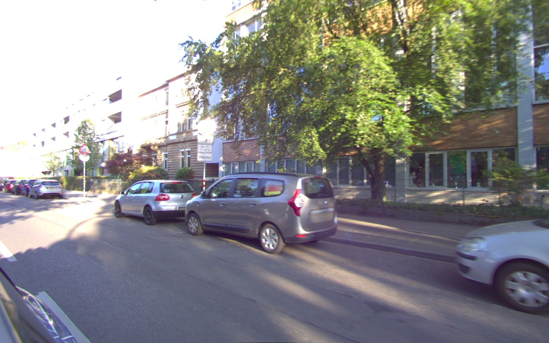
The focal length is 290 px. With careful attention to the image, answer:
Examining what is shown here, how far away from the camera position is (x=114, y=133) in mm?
37984

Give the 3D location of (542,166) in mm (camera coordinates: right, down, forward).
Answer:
(8507, -133, 8918)

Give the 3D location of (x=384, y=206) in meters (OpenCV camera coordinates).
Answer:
(4.23, 1.29, 10.54)

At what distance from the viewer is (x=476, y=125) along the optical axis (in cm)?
1204

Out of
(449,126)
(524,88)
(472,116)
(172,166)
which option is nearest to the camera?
(524,88)

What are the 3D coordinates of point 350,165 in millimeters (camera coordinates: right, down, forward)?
(3924, -259, 13954)

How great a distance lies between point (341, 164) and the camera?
14.3m

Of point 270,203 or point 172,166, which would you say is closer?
point 270,203

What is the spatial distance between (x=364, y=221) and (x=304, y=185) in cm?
496

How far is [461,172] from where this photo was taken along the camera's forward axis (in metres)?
12.5

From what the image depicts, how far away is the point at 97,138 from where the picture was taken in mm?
38081

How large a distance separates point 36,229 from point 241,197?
20.7 ft

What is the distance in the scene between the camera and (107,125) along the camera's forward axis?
40.1 meters

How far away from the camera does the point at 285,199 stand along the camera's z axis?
558 cm

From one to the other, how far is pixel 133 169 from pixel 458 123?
82.8 feet

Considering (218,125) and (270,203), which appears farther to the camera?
(218,125)

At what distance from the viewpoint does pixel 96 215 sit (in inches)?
457

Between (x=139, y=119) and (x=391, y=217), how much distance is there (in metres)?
34.9

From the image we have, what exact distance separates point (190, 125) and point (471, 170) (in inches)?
926

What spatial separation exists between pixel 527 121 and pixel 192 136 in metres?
24.5

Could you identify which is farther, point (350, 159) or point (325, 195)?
point (350, 159)

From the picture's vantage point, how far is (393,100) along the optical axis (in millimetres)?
7975

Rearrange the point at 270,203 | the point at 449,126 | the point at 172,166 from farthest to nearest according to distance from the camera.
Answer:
the point at 172,166 → the point at 449,126 → the point at 270,203
